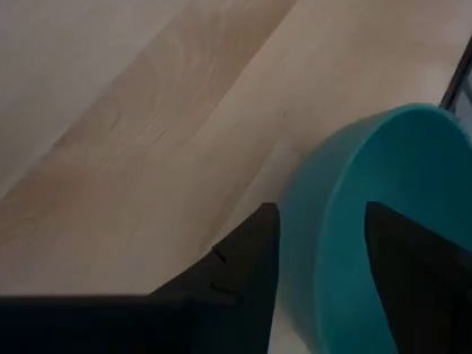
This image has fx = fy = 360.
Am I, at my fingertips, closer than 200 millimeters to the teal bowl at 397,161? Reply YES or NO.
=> YES
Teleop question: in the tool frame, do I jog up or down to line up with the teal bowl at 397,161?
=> down
